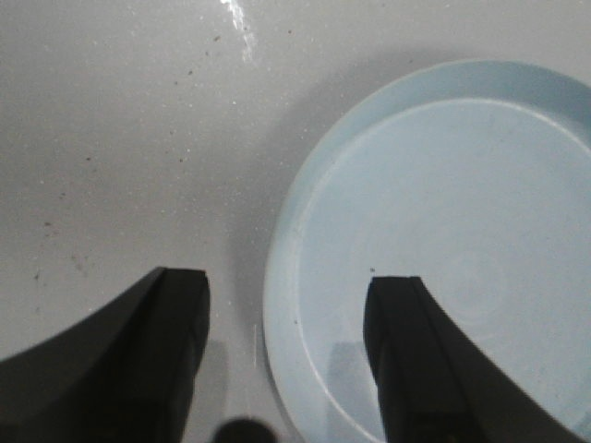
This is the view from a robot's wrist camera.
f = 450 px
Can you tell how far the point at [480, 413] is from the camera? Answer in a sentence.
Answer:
Measured from the camera, the point at [480, 413] is 69 millimetres away.
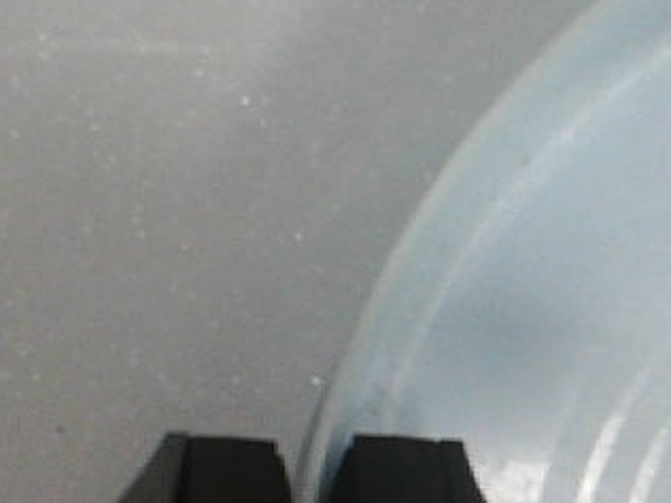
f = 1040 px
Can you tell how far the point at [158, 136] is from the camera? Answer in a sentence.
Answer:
Measured from the camera, the point at [158, 136] is 116 millimetres away.
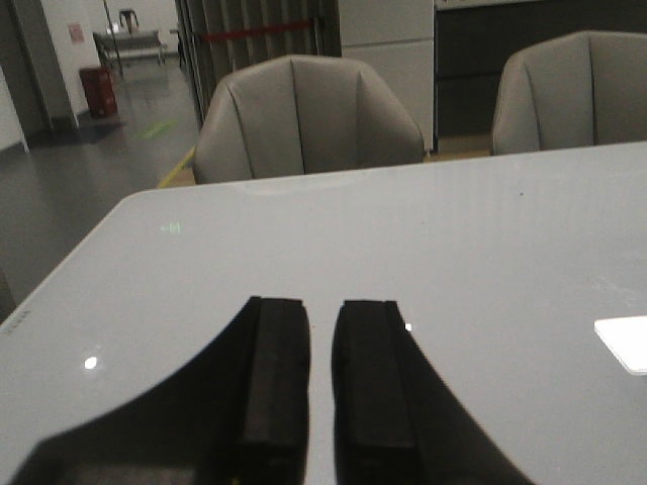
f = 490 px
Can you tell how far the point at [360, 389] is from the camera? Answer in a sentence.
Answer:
Measured from the camera, the point at [360, 389] is 82 millimetres away.
